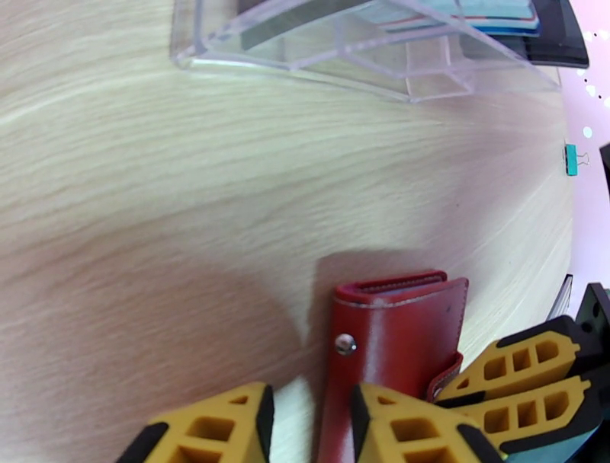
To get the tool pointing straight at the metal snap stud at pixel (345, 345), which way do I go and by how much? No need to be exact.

10 mm right; 10 mm up

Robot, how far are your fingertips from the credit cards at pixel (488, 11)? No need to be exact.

123 mm

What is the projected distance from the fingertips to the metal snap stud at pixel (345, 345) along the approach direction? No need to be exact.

12 mm

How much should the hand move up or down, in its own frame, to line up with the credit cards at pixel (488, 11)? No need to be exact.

112 mm up

